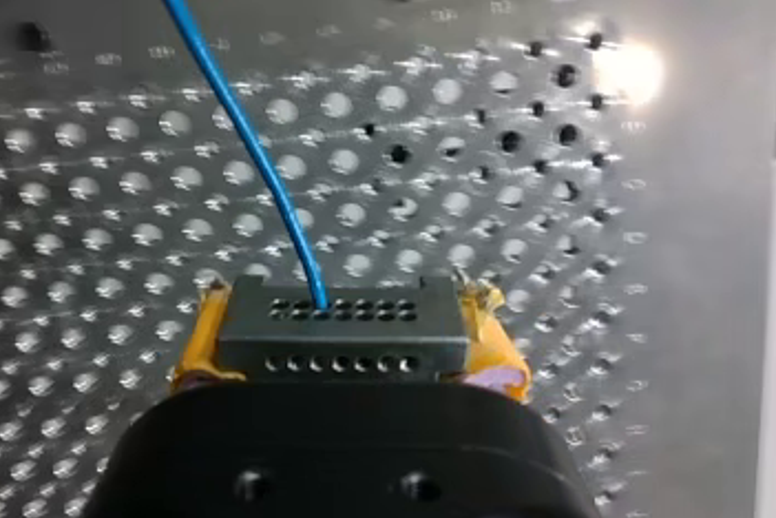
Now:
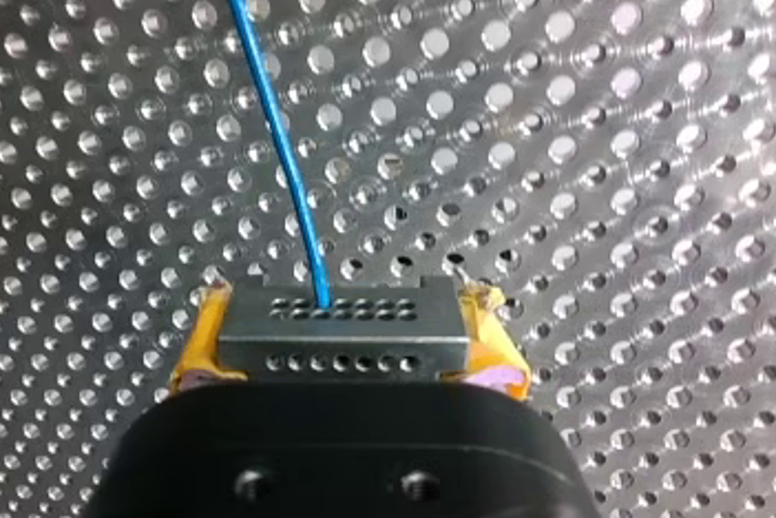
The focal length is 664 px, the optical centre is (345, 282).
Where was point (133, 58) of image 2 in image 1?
out of view
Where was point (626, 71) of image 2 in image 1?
[22, 471]
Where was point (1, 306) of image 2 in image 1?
out of view
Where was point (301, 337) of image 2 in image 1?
moved
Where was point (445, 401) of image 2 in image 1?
on the gripper
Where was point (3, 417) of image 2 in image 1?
out of view
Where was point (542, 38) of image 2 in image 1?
out of view
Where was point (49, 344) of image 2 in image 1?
out of view
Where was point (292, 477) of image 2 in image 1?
on the gripper
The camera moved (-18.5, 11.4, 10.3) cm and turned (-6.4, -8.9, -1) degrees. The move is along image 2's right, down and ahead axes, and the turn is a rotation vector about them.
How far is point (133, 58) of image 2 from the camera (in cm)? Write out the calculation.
Match in image 1: out of view, so can't triangulate
Depth by eye ~ 25.2 cm
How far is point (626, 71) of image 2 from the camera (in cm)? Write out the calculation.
Match in image 1: (22, 471)
Lens distortion: small
With the camera's turn undone = (22, 471) rotated by (6.4, 8.9, 1) degrees = (145, 380)
Parallax in x = 145 - 626 = -481 px
Pixels from centre = 145 - 345 = -200 px
Depth = (focal length * move right - pixels from centre * move ahead) / parallax = (664 * (-18.5) - (-200) * 10.3) / (-481) = (-12284 - (-2060)) / (-481) = -10224 / (-481) = 21.3 cm
